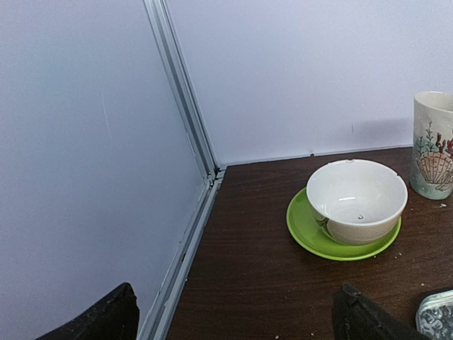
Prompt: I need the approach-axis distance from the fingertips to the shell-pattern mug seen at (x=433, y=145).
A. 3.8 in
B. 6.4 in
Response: B

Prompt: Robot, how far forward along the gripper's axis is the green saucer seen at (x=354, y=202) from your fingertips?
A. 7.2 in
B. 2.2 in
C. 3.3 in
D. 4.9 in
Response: A

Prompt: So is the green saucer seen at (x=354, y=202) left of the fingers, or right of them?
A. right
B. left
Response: A

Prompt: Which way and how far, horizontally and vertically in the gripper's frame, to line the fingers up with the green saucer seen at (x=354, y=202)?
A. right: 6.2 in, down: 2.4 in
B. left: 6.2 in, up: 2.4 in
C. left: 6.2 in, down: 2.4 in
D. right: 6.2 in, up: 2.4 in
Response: A

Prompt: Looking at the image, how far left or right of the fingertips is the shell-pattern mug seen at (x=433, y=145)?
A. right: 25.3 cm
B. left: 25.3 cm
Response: A

